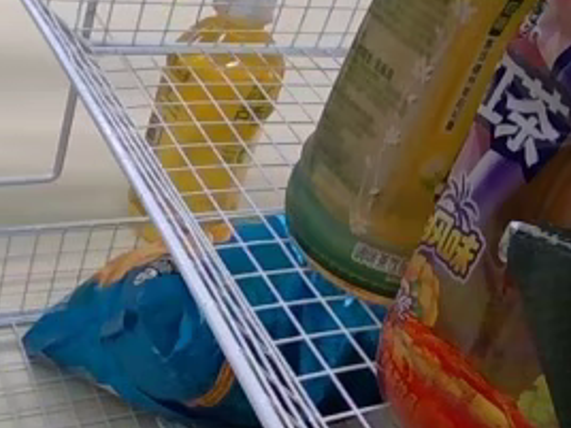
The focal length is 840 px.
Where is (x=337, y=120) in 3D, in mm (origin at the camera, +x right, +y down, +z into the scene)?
(14, -25, 228)

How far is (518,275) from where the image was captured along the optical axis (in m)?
0.108

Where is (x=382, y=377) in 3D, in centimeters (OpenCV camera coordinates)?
(2.2, 3.9, 20.7)

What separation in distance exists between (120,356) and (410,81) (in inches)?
6.62

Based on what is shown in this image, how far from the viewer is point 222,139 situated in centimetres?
39.4

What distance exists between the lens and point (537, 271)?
103 millimetres

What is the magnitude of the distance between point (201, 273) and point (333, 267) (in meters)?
0.057

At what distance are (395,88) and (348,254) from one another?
1.83 inches

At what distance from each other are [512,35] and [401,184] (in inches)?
1.76

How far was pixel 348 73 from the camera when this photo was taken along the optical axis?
22.7cm

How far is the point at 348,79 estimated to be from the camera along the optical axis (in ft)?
0.743

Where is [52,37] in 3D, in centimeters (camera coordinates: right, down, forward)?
(-7.2, -5.5, 24.9)

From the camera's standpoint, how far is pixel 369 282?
0.751 ft

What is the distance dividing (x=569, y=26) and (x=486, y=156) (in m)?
0.031

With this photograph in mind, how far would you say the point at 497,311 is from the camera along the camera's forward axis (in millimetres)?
175

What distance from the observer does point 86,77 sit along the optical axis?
0.243 meters

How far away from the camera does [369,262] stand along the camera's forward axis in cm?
22.6
